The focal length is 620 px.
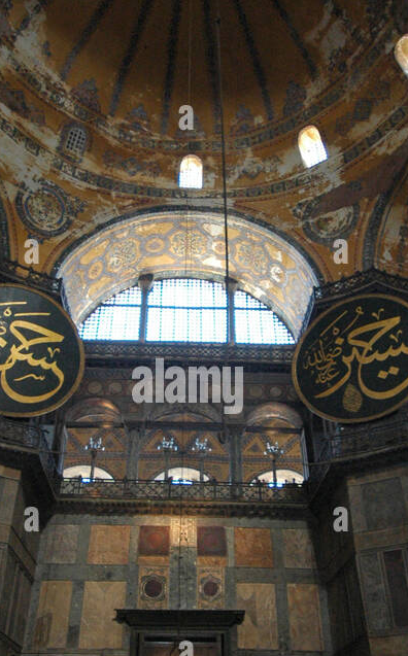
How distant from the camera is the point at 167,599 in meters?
15.8

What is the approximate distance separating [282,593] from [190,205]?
12.8 m

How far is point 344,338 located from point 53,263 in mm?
8924

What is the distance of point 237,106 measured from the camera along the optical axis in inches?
896

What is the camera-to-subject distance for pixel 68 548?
16421 millimetres

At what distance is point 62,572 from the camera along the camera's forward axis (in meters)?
16.0

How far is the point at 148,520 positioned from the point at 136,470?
1.88m

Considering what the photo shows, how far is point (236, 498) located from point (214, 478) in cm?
143

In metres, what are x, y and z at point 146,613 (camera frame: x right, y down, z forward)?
(-1.52, 7.56, 15.23)

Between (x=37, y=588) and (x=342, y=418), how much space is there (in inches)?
366

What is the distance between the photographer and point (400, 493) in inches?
565

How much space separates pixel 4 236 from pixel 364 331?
1042 cm

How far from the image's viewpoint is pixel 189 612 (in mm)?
15292

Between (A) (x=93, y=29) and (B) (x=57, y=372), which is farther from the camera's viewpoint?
(A) (x=93, y=29)

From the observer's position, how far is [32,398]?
15044 millimetres

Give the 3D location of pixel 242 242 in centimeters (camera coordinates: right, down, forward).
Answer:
(128, -272, 2182)

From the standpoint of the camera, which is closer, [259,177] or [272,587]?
[272,587]

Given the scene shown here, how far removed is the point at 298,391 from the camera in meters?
15.8

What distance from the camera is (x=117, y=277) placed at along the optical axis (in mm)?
22200

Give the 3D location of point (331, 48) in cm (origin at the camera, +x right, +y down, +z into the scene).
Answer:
(403, -867, 2174)

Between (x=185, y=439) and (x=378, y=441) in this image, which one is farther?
(x=185, y=439)
